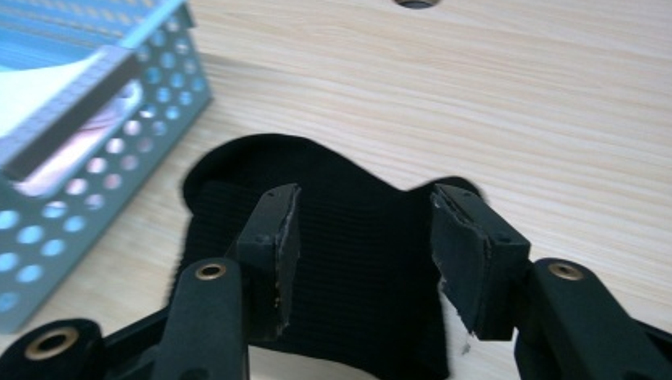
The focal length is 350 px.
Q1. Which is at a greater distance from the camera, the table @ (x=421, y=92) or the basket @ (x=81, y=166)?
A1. the table

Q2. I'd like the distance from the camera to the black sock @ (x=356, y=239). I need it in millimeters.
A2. 173mm

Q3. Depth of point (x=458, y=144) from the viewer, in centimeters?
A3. 23.9cm

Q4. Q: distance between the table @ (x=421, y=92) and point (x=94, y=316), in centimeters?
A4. 25.4cm

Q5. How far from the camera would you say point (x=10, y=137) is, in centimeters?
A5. 14.2cm

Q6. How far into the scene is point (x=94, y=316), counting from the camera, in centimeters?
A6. 18.4cm

